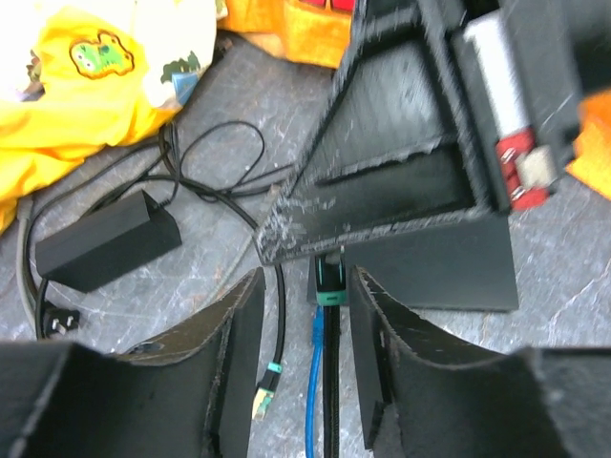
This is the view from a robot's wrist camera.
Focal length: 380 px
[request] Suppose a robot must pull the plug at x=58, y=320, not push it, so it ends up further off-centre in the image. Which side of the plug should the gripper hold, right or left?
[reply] left
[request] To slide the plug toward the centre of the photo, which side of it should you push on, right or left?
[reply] left
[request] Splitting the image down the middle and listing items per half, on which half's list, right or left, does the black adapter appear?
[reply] left
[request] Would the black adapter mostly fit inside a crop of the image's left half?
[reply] yes
